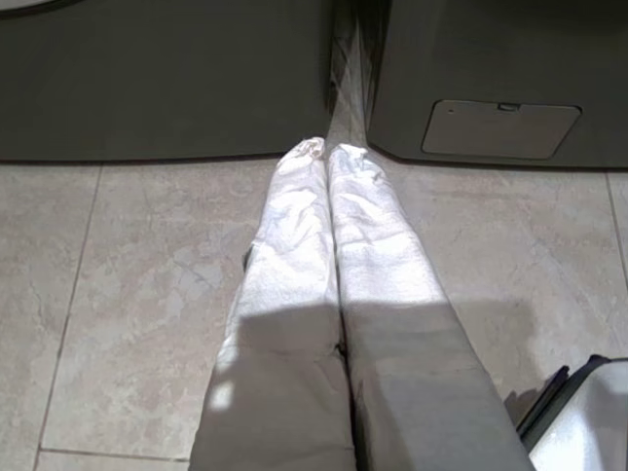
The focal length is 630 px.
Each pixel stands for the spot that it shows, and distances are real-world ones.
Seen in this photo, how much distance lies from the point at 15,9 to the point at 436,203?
0.553 meters

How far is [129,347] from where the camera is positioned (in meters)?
0.761

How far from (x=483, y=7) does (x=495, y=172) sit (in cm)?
31.5

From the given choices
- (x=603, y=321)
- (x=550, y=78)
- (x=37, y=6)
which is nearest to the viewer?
(x=37, y=6)

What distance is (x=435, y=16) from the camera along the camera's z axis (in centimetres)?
61.4

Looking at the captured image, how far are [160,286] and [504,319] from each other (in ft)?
1.397

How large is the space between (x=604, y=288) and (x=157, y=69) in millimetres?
593

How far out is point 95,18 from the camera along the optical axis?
1.991 ft

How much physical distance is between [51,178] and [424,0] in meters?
0.565

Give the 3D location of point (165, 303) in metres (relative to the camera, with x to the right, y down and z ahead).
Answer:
(-0.188, 0.084, 0.787)

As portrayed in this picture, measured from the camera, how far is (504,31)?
0.624m

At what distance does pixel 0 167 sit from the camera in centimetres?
87.3

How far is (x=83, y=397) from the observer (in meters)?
0.734

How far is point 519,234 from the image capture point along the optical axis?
832mm

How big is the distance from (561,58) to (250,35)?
0.319 meters

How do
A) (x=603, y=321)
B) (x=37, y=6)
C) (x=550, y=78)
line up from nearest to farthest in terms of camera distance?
1. (x=37, y=6)
2. (x=550, y=78)
3. (x=603, y=321)

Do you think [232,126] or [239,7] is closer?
[239,7]

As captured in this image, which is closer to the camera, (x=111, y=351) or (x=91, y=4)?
(x=91, y=4)

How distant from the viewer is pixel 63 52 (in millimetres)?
649

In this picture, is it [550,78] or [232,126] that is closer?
[550,78]

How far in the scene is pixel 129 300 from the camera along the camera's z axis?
789 mm

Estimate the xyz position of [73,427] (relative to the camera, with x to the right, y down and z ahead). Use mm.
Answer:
(-278, 222, 719)

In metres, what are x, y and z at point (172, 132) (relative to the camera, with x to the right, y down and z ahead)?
(-0.184, -0.133, 0.802)
